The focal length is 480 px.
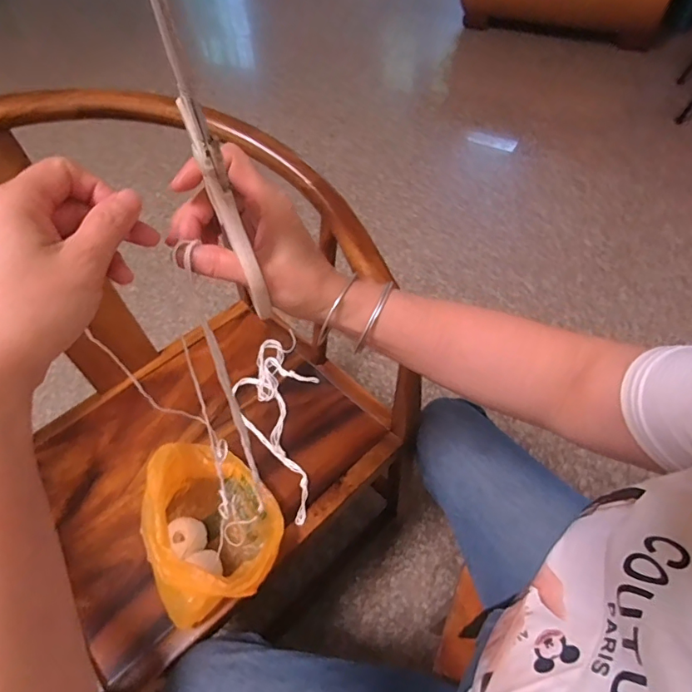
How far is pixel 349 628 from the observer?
0.954 metres

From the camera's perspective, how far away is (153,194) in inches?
76.96

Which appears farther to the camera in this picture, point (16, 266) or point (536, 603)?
point (536, 603)

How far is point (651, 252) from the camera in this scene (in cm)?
151.0

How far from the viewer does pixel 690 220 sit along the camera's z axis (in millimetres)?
1572

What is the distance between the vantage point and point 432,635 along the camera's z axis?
0.945m

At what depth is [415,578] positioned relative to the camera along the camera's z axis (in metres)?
1.011

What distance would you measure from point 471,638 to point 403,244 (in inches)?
49.22

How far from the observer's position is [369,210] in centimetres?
170.7

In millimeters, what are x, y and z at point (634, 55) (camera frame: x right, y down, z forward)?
(1220, -1231, 2018)

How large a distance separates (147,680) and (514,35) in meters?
2.675

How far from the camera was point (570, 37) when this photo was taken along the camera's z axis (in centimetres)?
212.9

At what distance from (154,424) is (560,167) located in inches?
67.41

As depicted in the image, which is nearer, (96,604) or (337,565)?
(96,604)

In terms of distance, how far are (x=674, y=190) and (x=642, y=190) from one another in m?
0.103

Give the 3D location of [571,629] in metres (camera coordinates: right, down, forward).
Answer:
(0.112, 0.141, 0.237)

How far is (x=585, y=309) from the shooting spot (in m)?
1.387

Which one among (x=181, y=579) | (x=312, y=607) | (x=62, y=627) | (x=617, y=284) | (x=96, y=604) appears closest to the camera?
(x=62, y=627)

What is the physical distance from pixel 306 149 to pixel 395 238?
0.635 metres

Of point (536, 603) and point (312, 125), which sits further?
point (312, 125)

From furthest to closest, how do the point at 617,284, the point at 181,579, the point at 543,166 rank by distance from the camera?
the point at 543,166
the point at 617,284
the point at 181,579

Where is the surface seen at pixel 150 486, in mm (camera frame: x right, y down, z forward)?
(-236, 170, 576)

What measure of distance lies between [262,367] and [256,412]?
86 millimetres
